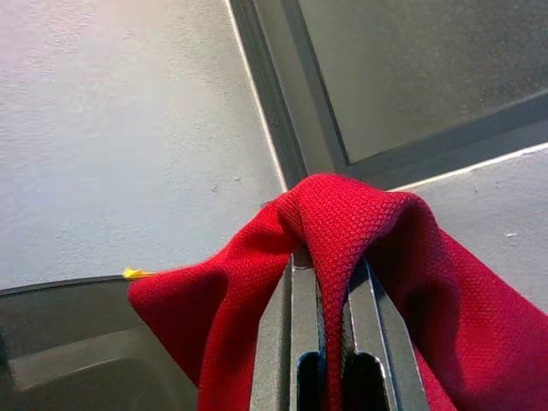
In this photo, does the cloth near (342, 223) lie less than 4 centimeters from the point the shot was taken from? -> nope
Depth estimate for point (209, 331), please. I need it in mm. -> Looks like 118 millimeters.
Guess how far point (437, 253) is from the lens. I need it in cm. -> Roughly 9.2 centimeters.
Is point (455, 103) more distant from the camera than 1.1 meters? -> nope
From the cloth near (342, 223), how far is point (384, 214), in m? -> Estimated: 0.010 meters.
